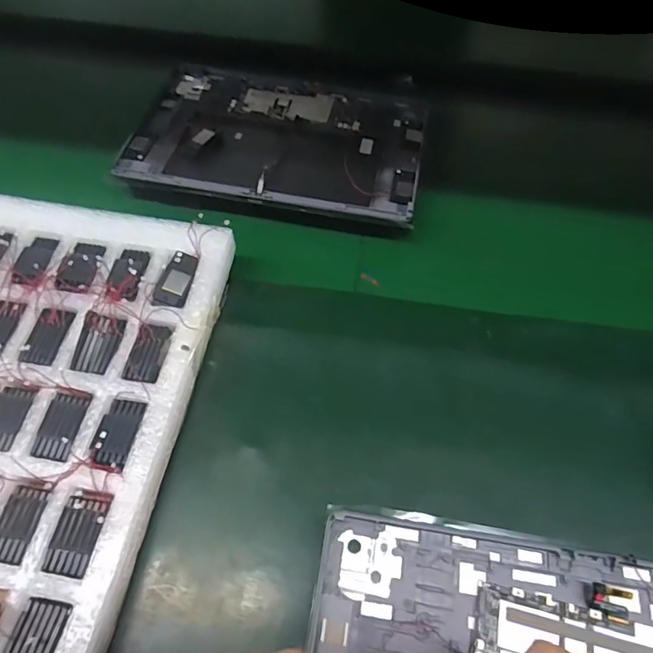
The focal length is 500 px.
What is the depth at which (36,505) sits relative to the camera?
275mm

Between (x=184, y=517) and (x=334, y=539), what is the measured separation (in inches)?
3.60

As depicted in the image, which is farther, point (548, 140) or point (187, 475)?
point (548, 140)

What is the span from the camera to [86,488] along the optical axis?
0.280 metres

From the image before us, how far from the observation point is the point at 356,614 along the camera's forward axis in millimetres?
255

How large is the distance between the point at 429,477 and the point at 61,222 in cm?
31.5

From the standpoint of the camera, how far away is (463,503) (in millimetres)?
317

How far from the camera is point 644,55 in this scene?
901mm

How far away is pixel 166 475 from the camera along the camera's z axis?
0.310 meters

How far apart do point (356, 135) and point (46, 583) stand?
0.401 metres

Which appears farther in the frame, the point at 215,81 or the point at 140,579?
the point at 215,81

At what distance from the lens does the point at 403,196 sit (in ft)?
1.354

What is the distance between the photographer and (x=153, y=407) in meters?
0.302

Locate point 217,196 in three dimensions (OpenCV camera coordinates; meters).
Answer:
(-0.088, -0.105, 0.408)

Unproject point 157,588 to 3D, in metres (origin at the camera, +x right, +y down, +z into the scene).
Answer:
(-0.093, 0.145, 0.278)

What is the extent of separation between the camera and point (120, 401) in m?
0.307

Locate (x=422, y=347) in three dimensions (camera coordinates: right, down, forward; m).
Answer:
(0.070, 0.015, 0.367)

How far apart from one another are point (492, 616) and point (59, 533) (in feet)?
0.754

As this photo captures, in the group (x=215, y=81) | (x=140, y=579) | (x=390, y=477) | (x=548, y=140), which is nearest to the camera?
(x=140, y=579)

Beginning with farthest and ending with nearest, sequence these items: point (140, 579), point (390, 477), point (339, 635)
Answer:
point (390, 477) > point (140, 579) > point (339, 635)

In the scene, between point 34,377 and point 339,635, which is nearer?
point 339,635

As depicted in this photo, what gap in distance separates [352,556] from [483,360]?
0.549 ft

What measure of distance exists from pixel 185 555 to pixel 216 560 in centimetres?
1.8
